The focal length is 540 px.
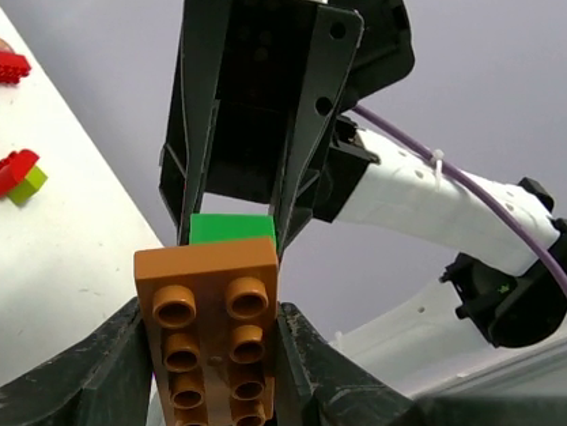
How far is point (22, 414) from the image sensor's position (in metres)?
0.067

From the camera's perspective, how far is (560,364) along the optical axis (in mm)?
821

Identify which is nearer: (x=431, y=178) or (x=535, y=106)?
(x=431, y=178)

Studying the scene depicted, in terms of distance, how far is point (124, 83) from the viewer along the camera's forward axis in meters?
0.778

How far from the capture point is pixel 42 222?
553mm

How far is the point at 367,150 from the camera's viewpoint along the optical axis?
1.264 feet

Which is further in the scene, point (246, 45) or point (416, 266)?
point (416, 266)

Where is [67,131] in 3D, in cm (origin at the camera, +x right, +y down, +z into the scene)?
(-28.9, -10.9, 69.7)

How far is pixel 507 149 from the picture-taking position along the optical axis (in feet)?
2.508

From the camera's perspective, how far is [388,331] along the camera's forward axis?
0.529m

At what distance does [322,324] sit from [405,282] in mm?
149

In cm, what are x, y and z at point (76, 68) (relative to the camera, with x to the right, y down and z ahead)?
(-30.5, -21.2, 77.5)

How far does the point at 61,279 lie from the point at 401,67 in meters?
0.390

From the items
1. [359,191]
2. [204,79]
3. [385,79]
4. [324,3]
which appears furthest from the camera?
[359,191]

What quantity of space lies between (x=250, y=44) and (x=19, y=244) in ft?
1.192

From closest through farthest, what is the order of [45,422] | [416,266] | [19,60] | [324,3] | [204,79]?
[45,422], [204,79], [324,3], [19,60], [416,266]

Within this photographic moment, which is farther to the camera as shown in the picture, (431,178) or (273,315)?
(431,178)

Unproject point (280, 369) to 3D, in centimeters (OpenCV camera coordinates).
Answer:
(-0.1, 3.4, 11.3)

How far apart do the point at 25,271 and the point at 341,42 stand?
0.391m

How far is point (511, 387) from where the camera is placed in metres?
0.837

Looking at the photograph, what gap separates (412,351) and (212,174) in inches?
12.80

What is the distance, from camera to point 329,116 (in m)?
0.244

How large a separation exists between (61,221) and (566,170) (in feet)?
2.178
